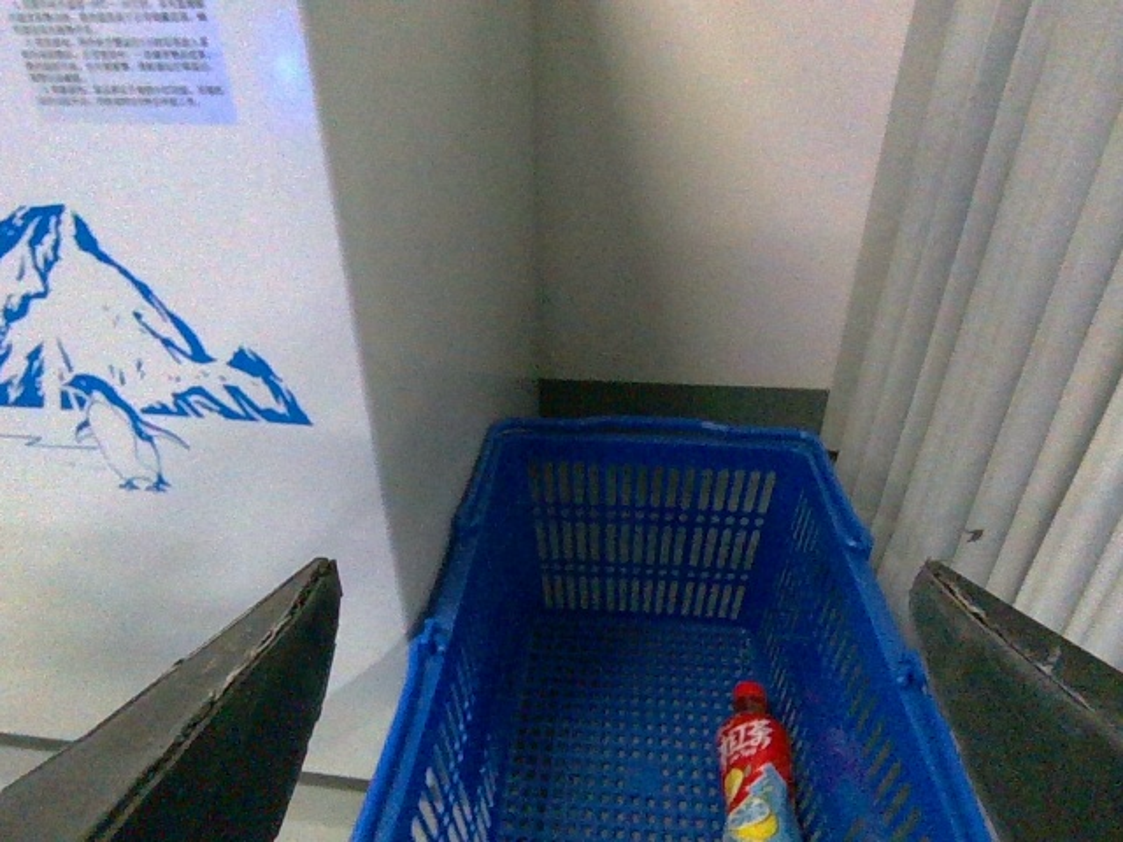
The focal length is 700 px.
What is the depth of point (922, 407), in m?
0.758
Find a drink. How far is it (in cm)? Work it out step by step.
Position in the image: (755, 765)
Edges: (719, 764), (789, 760)
Size in the image = √((789 − 719)² + (764 − 760)²) = 70 px
Actual size ≈ 6.3 cm
Depth = focal length × actual size ÷ size in the image = 700 × 6.3 ÷ 70 = 63.0 cm
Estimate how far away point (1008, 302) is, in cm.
55.6
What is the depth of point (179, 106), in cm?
29.9
